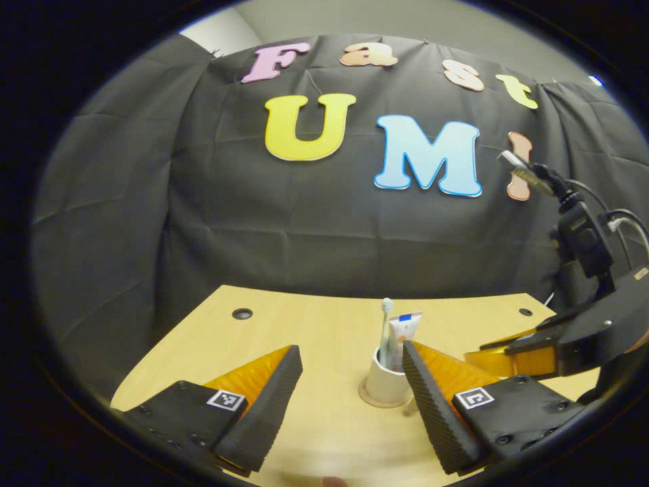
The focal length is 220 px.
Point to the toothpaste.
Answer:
(402,337)

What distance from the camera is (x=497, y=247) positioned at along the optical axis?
673 mm

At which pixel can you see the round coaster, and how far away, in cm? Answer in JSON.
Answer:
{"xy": [382, 400], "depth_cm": 27.0}

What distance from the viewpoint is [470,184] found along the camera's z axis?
0.667 metres

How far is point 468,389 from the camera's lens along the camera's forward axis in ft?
0.199

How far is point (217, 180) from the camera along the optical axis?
2.700 feet

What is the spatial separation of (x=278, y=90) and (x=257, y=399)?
1108 mm

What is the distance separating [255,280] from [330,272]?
0.322 m

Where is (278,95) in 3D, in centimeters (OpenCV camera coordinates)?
(-23.5, -74.4, 73.7)

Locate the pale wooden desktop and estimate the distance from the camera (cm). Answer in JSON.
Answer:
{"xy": [318, 331], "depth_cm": 49.9}

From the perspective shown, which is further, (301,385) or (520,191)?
(520,191)

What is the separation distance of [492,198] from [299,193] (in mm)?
761

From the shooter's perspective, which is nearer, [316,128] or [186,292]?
[316,128]

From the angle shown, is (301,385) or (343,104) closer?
(301,385)

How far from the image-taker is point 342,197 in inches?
30.63

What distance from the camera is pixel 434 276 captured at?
2.480 feet

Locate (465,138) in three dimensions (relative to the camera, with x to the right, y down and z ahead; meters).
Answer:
(0.542, -0.489, 0.630)

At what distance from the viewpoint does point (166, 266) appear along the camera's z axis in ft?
3.058

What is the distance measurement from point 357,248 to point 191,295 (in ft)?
2.884

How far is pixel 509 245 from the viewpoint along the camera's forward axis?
2.157 ft
